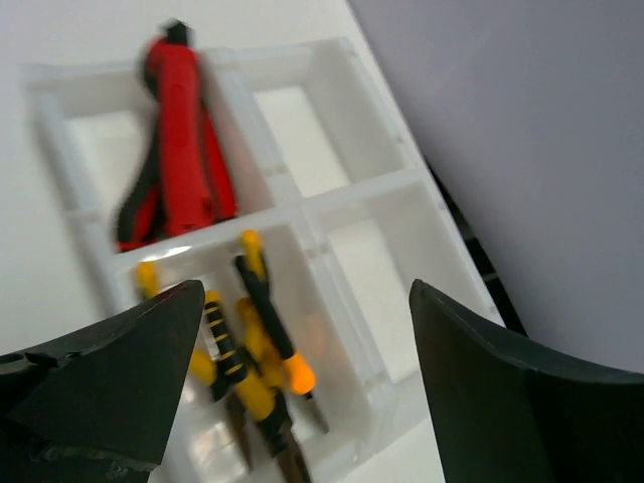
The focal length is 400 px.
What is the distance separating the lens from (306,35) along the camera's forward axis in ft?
1.433

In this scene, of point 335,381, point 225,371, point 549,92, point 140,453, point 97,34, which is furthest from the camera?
point 97,34

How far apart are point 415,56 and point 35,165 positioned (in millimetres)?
378

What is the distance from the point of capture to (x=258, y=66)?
0.352m

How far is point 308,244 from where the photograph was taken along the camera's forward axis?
0.835 ft

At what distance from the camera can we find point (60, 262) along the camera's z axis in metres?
0.272

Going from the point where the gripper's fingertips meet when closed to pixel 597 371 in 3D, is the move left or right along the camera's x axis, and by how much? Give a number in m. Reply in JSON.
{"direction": "right", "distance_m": 0.054}

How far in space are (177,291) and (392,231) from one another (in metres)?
0.254

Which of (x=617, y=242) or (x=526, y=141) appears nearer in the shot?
(x=617, y=242)

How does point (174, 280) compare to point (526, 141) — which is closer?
point (174, 280)

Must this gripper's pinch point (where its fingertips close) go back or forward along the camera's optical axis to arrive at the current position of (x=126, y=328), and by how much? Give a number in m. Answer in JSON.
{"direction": "back", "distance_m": 0.053}

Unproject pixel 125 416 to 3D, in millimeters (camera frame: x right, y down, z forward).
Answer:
(-47, 40, 93)

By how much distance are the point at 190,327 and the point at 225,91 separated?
7.79 inches

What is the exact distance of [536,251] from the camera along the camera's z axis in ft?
1.207

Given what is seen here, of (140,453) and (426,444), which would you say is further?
(426,444)

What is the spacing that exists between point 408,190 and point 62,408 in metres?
0.278

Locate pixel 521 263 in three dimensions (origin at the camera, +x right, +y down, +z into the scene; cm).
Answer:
(19.7, 1.5, 38.6)

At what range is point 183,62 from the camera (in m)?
0.270

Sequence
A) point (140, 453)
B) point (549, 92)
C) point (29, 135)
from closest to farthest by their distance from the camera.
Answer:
point (140, 453) < point (29, 135) < point (549, 92)

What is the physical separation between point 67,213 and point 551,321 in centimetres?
42.5

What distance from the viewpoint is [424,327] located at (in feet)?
0.436

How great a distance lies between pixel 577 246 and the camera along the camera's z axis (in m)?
0.332

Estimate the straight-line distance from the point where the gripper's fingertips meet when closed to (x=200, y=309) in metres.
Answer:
0.042

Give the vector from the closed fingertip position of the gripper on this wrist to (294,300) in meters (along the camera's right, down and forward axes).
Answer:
(-0.013, 0.020, 0.127)

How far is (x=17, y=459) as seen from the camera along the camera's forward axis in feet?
0.210

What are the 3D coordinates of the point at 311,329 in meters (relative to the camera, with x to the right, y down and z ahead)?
(-0.007, 0.057, 0.272)

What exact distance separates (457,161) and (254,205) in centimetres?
24.4
